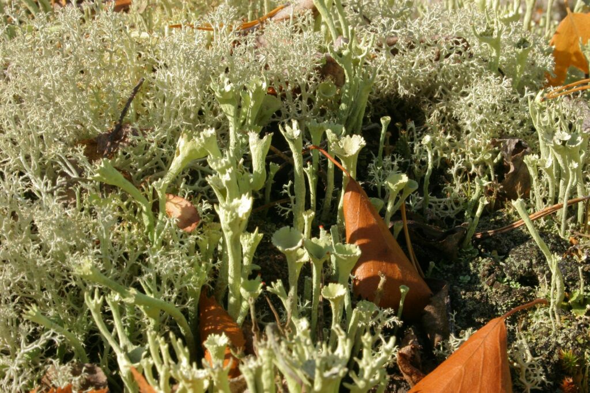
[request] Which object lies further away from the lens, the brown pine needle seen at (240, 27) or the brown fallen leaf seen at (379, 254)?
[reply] The brown pine needle is deeper.
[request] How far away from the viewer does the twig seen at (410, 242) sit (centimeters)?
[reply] 17.2cm or so.
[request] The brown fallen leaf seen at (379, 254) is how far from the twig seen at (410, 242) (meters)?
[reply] Best guess: 0.012m.
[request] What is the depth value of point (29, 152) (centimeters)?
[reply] Approximately 16.6cm.
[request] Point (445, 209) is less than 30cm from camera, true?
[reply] Yes.
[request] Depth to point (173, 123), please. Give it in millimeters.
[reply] Depth: 172mm.
